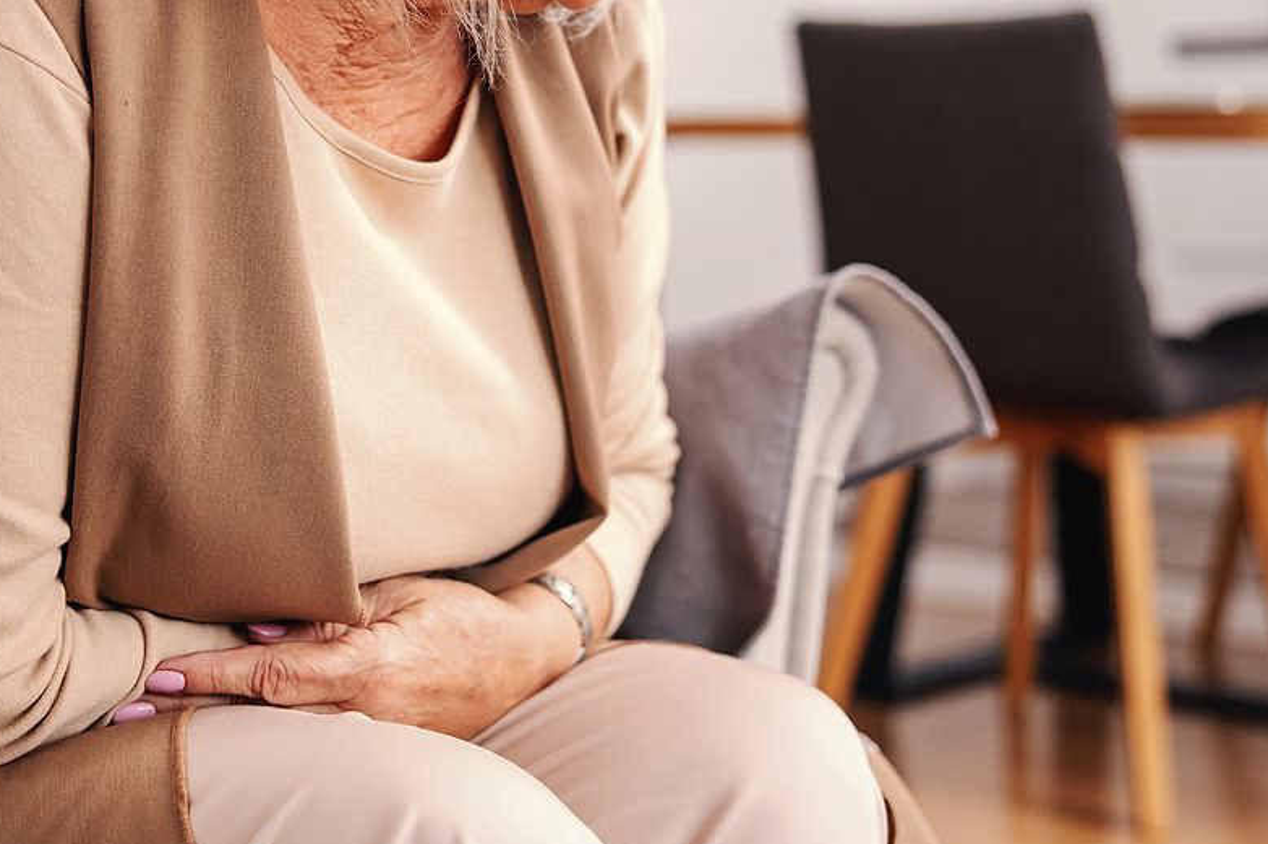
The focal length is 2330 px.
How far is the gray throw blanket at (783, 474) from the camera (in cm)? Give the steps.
Edges: (861, 263), (770, 667)
Physical size ~ 23.7 cm
Apparent size = sqrt((861 - 770)**2 + (667 - 263)**2) = 414 px
Distance = focal length * physical size / apparent size = 2330 * 23.7 / 414 = 133.4 cm
